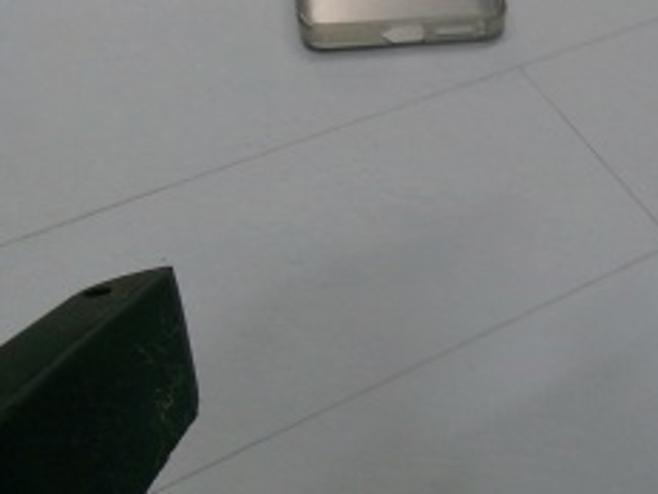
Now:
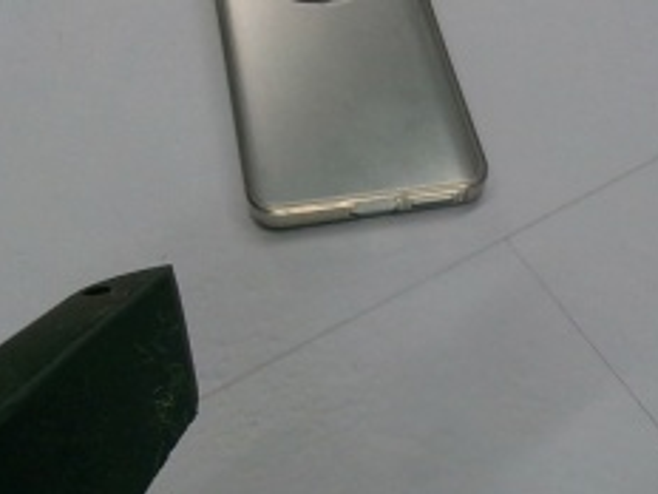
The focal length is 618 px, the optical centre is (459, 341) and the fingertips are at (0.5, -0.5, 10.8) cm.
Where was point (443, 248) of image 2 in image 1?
[465, 73]
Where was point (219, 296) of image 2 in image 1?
[272, 105]
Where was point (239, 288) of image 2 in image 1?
[286, 90]
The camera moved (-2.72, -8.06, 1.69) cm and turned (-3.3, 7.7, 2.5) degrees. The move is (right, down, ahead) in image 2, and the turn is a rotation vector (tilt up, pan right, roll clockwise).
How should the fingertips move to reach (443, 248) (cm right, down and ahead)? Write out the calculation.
Match in image 1: (465, 73)
Lens distortion: small
With the camera's turn undone = (465, 73) rotated by (3.3, -7.7, -2.5) degrees = (368, 29)
Shift in y = 29 - 248 = -219 px
Pixels from centre = 29 - 341 = -312 px
Depth = (focal length · move down - pixels from centre · move ahead) / shift = (618 · (-8.06) - (-312) · 1.69) / (-219) = (-4981.08 - (-527.28)) / (-219) = -4453.8 / (-219) = 20.3 cm
Right of the camera = (x - centre x) · depth / focal length = (443 - 459) · 20.3 / 618 = -0.5 cm
Down from the camera = (y - centre y) · depth / focal length = (248 - 341) · 20.3 / 618 = -3.1 cm
Offset = (right, down, depth) - fingertips = (-0.5, -3.1, 20.3) - (0.5, -0.5, 10.8) = (-1.0, -2.6, 9.5) cm
Between the fingers? no
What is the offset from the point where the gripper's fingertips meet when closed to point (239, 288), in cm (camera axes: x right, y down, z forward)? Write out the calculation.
Match in image 1: (286, 90)
Lens distortion: small
With the camera's turn undone = (286, 90) rotated by (3.3, -7.7, -2.5) degrees = (174, 44)
Shift in y = 44 - 288 = -244 px
Pixels from centre = 44 - 341 = -297 px
Depth = (focal length · move down - pixels from centre · move ahead) / shift = (618 · (-8.06) - (-297) · 1.69) / (-244) = (-4981.08 - (-501.93)) / (-244) = -4479.15 / (-244) = 18.4 cm
Right of the camera = (x - centre x) · depth / focal length = (239 - 459) · 18.4 / 618 = -6.6 cm
Down from the camera = (y - centre y) · depth / focal length = (288 - 341) · 18.4 / 618 = -1.6 cm
Offset = (right, down, depth) - fingertips = (-6.6, -1.6, 18.4) - (0.5, -0.5, 10.8) = (-7.1, -1.1, 7.6) cm
Between the fingers? no
